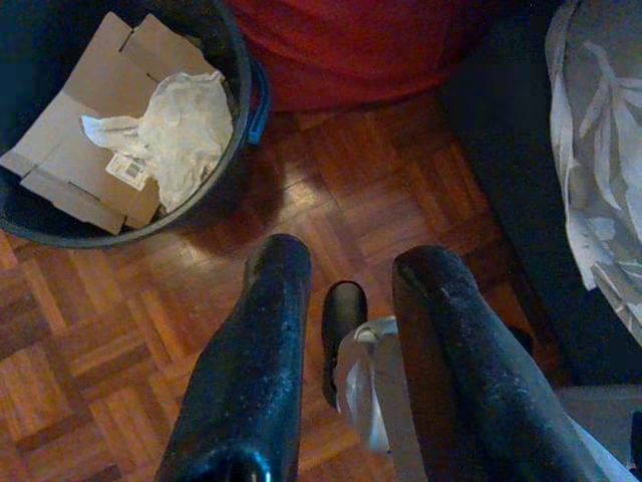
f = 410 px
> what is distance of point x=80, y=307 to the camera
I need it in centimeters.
64.2
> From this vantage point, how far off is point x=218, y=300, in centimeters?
64.8
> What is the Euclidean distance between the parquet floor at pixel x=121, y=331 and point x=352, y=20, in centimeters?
55.8
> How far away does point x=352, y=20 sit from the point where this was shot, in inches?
17.9
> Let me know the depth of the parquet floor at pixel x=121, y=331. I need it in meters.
0.642
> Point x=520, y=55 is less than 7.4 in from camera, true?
No
